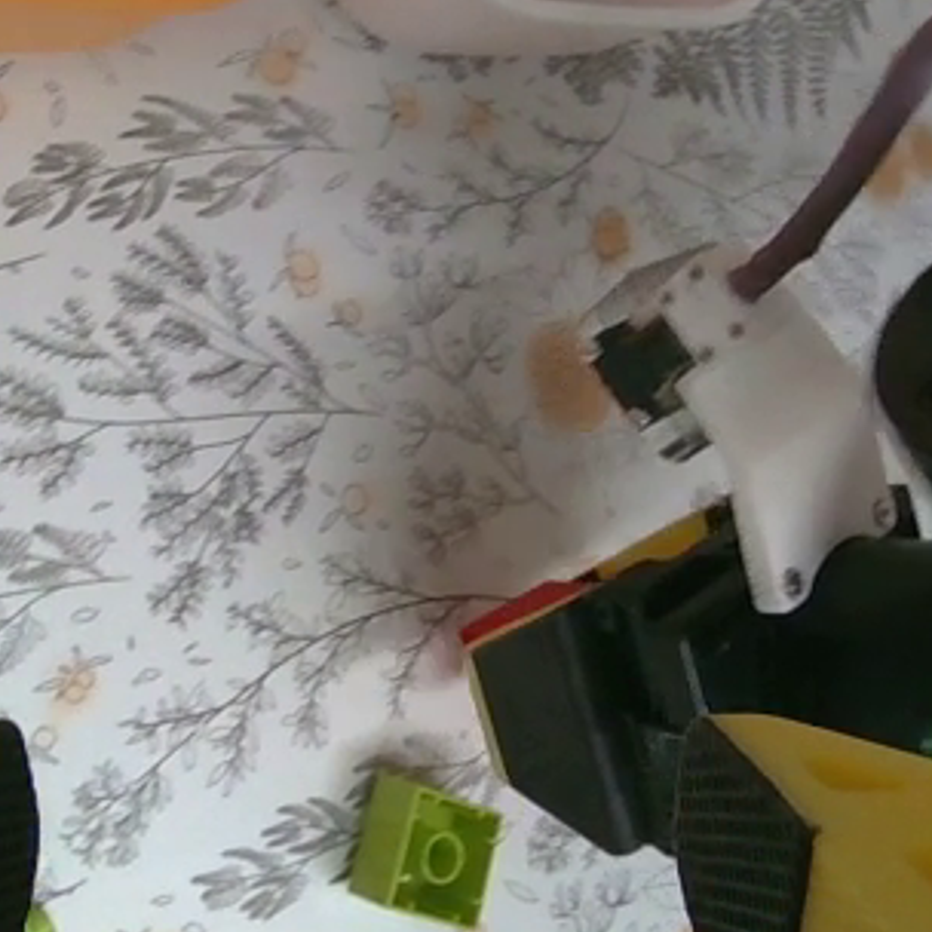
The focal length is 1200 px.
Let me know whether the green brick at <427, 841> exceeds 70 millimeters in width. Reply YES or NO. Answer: NO
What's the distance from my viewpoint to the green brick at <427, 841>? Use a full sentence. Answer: The estimated depth of the green brick at <427, 841> from the camera is 319 millimeters.
